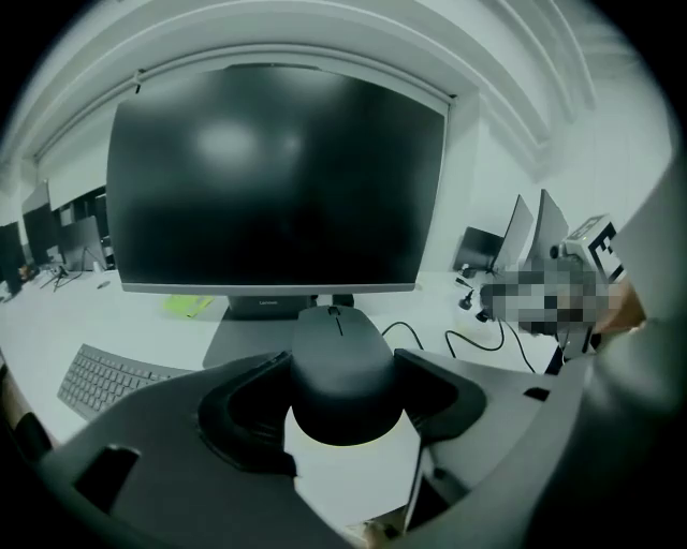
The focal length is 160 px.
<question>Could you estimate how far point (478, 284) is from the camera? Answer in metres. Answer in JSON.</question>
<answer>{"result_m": 0.670}</answer>
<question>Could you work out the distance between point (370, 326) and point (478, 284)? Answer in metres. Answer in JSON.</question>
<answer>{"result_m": 0.858}</answer>
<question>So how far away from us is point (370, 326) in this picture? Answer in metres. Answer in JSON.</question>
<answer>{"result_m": 0.111}</answer>
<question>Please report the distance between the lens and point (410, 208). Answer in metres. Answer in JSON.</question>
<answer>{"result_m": 0.227}</answer>
